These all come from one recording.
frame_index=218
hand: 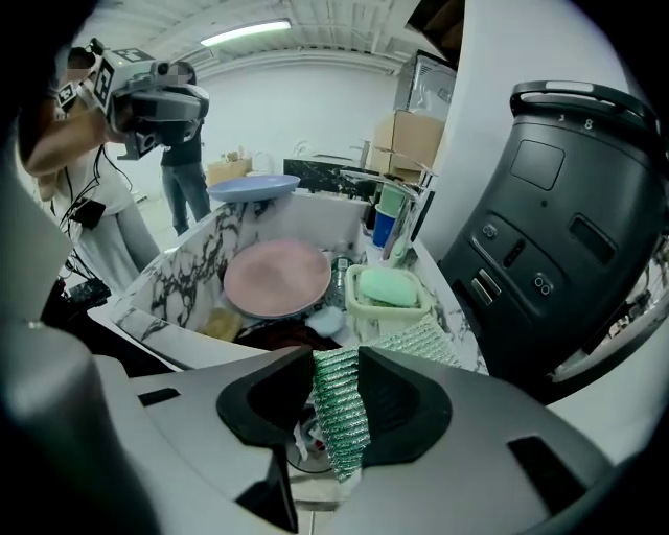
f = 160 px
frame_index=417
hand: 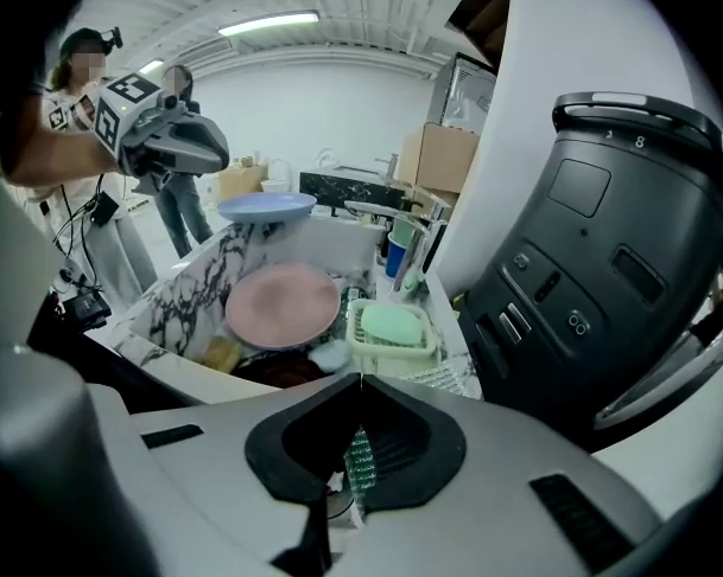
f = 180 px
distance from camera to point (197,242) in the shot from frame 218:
227 mm.
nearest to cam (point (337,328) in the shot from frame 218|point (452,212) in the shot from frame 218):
Point (337,328) in the shot from frame 218.
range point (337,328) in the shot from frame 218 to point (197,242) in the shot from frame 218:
309 mm.
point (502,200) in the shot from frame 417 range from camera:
563 mm.
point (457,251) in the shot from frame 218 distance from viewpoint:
525 mm.
